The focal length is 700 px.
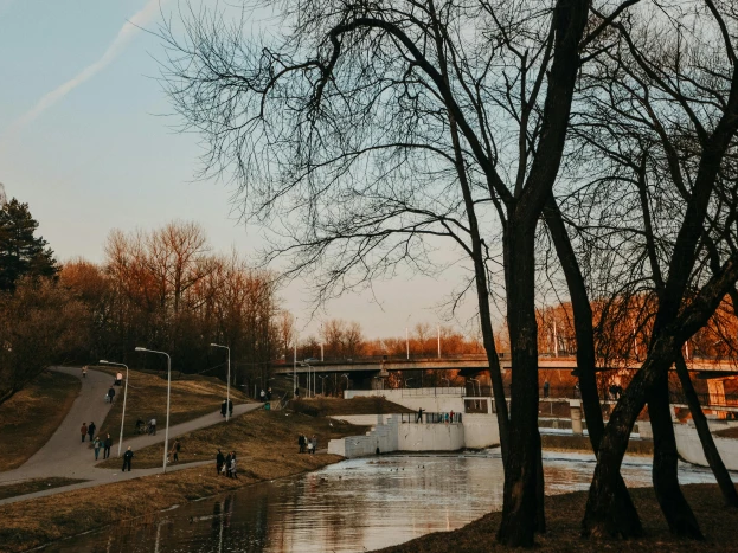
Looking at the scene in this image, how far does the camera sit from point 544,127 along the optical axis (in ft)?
35.7

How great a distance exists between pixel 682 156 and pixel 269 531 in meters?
19.2

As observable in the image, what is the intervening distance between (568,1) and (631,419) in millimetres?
6035

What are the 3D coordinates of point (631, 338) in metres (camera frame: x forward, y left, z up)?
(12.87, -4.86, -1.14)

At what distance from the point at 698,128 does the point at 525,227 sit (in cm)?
373

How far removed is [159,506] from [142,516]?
2517mm

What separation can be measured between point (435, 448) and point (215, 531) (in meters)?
46.9

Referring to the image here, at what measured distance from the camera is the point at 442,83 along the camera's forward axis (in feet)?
36.9

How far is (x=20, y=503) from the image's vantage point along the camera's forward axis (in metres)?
28.7

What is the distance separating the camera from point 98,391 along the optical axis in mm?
66391

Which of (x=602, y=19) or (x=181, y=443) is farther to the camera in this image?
(x=181, y=443)

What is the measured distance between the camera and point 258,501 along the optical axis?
33026mm

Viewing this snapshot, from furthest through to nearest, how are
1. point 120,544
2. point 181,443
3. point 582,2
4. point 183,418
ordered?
point 183,418, point 181,443, point 120,544, point 582,2

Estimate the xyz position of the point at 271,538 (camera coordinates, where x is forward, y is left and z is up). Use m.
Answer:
(22.53, 3.12, -8.41)

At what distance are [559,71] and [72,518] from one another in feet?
81.9

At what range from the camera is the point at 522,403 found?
33.4 ft

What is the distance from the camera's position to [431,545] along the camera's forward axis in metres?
12.4

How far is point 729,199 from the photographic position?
12.5 metres

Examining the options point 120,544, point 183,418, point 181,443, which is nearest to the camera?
point 120,544

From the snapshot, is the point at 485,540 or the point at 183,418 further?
the point at 183,418

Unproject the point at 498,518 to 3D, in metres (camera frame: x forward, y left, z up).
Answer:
(16.21, -3.00, -5.60)

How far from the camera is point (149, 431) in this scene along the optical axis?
2134 inches

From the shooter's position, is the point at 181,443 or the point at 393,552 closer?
the point at 393,552
